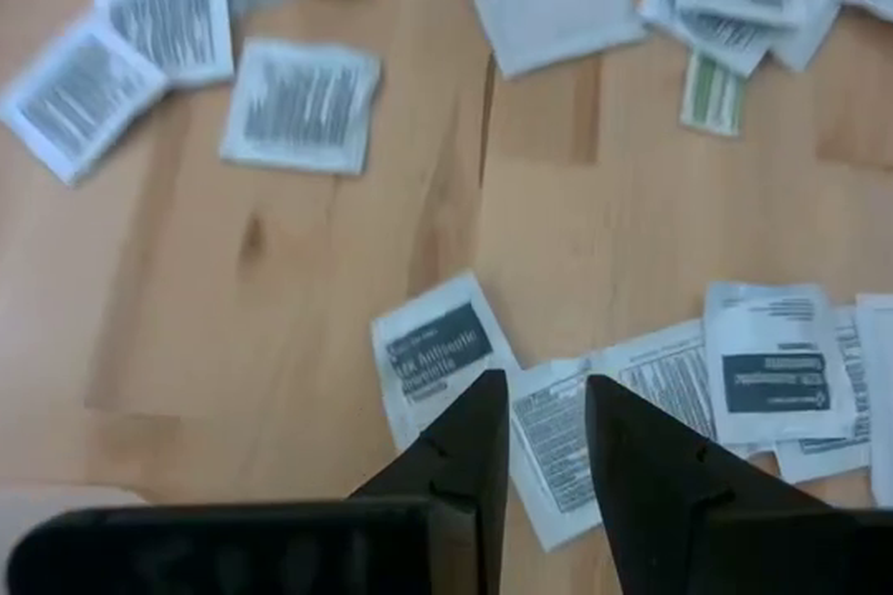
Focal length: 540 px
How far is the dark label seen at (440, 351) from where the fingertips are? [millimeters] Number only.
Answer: 86
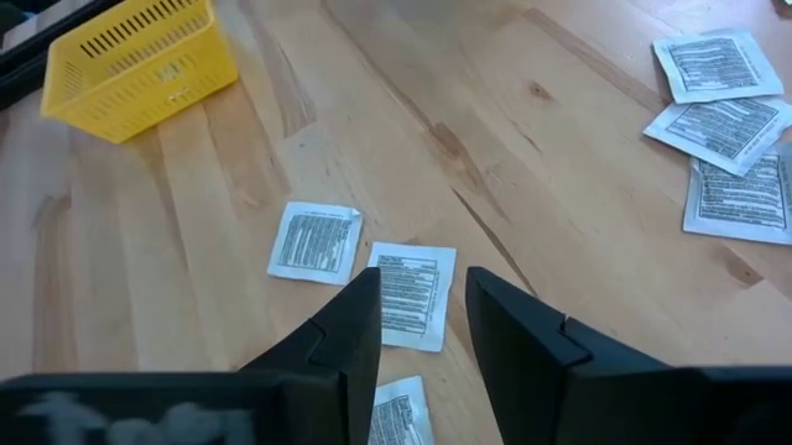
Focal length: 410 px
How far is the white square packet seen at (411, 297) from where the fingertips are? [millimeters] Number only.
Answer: 110
